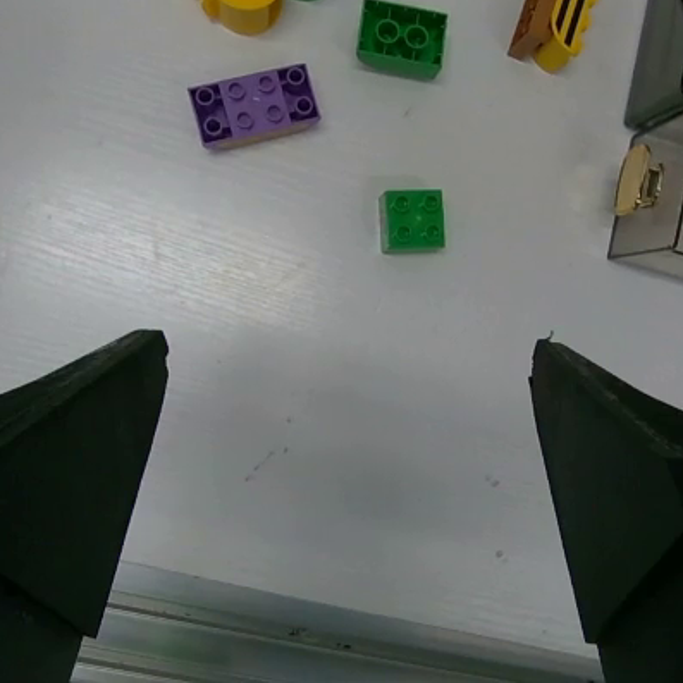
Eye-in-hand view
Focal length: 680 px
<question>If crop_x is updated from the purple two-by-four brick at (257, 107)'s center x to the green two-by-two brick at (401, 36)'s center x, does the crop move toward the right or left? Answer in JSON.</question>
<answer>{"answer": "right"}</answer>
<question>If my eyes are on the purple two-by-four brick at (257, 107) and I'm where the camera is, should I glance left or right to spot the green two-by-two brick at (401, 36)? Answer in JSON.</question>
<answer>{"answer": "right"}</answer>
